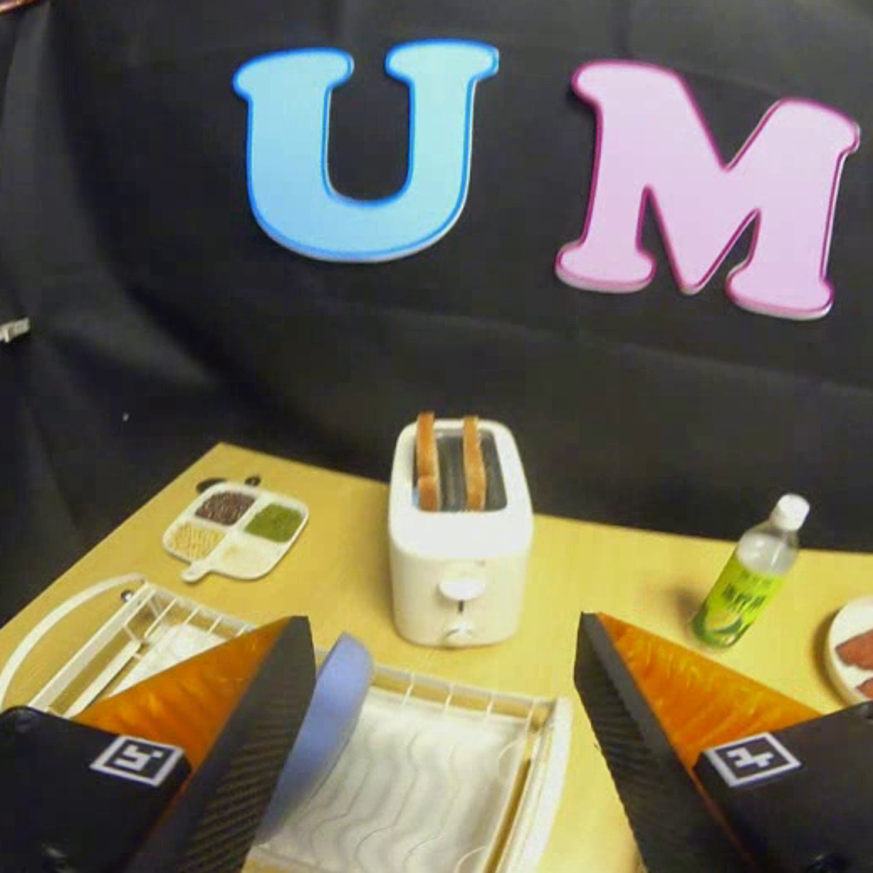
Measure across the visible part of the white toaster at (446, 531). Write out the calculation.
Physical size ~ 11.6 cm
Edge pixels: (388, 531), (533, 531)
Size in the image = 533 - 388 = 145 px
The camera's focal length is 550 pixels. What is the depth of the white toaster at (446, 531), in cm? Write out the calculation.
Distance = focal length * physical size / size in the image = 550 * 11.6 / 145 = 44.0 cm
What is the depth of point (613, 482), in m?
0.71
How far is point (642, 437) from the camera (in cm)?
67.7
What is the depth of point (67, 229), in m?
0.66
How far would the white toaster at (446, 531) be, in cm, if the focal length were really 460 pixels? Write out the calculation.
Distance = focal length * physical size / size in the image = 460 * 11.6 / 145 = 36.8 cm
